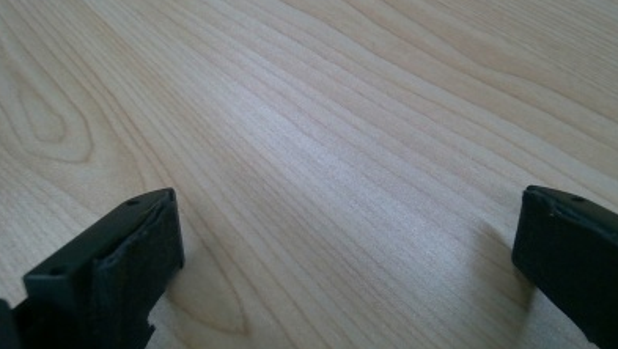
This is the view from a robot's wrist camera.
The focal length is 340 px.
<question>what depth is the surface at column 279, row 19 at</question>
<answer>Depth: 0.140 metres.</answer>
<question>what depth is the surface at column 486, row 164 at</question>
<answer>Depth: 0.108 metres.</answer>
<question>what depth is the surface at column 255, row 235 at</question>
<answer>Depth: 0.099 metres.</answer>
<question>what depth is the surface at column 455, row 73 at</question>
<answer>Depth: 0.125 metres.</answer>
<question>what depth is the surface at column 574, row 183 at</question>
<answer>Depth: 0.104 metres.</answer>
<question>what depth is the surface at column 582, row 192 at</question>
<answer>Depth: 0.103 metres.</answer>
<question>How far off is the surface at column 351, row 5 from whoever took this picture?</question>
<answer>Looks like 0.143 metres.</answer>
